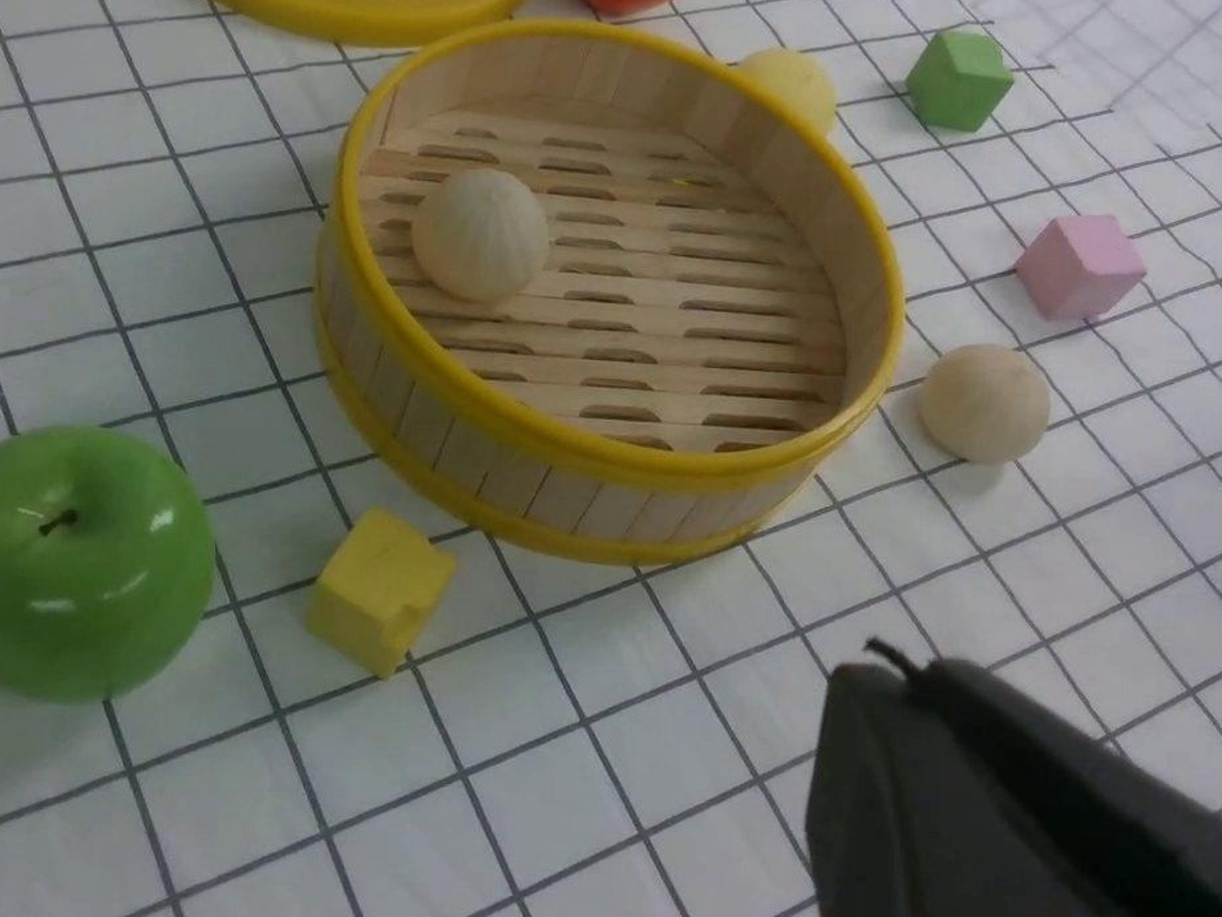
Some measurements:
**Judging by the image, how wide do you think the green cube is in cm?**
4.6 centimeters.

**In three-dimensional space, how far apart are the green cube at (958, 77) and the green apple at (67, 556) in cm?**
50.2 centimeters.

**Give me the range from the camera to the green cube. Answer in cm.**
60.1 centimeters.

